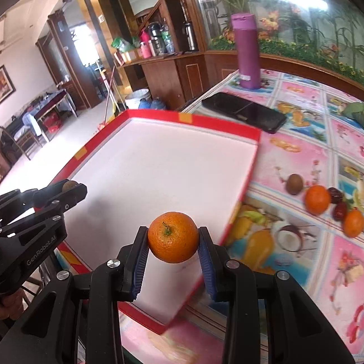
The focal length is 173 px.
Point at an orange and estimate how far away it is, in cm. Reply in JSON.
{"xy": [173, 237], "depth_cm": 10.0}
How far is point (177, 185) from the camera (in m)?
0.206
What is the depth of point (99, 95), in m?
3.164
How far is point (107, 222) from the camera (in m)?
0.192
